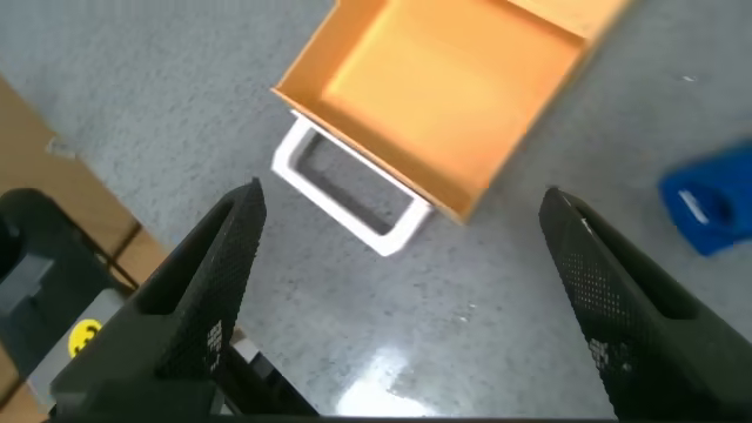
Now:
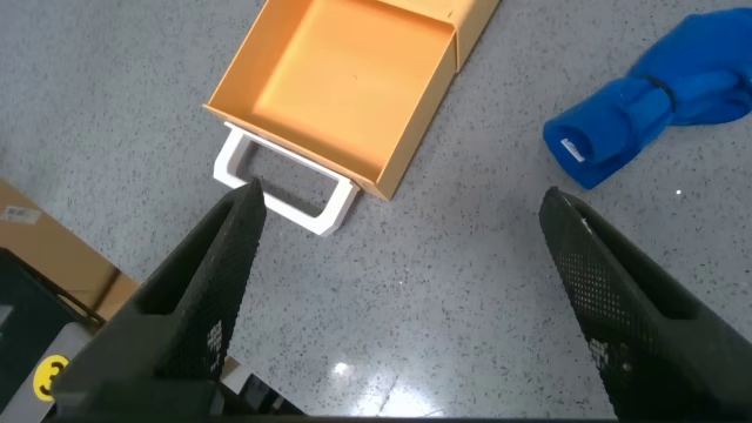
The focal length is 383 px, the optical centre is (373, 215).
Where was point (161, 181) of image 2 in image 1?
[213, 158]
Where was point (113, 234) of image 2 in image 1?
[157, 207]
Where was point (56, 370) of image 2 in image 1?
[90, 335]
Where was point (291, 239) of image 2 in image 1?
[347, 248]
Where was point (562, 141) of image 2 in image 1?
[681, 193]
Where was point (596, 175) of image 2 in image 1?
[719, 243]
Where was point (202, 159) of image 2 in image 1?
[258, 141]
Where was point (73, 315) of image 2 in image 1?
[111, 281]
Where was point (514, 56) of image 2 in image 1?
[637, 80]
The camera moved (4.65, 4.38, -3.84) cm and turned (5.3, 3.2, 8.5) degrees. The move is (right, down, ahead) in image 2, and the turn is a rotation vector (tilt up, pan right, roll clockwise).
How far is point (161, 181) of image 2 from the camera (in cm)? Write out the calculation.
Same point in image 1: (213, 158)
Lens distortion: small
With the camera's turn undone = (213, 158) rotated by (-5.3, -3.2, -8.5) degrees = (184, 219)
Shift in y = 219 - 181 = 38 px
Pixels from centre = 219 - 215 = 4 px
Depth = (focal length * move down - pixels from centre * move ahead) / shift = (383 * 4.38 - 4 * (-3.84)) / 38 = (1677.54 - (-15.36)) / 38 = 1692.9 / 38 = 44.6 cm
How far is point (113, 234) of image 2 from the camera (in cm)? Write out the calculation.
Same point in image 1: (157, 207)
Lens distortion: small
With the camera's turn undone = (157, 207) rotated by (-5.3, -3.2, -8.5) degrees = (130, 278)
Shift in y = 278 - 234 = 44 px
Pixels from centre = 278 - 215 = 63 px
Depth = (focal length * move down - pixels from centre * move ahead) / shift = (383 * 4.38 - 63 * (-3.84)) / 44 = (1677.54 - (-241.92)) / 44 = 1919.46 / 44 = 43.6 cm
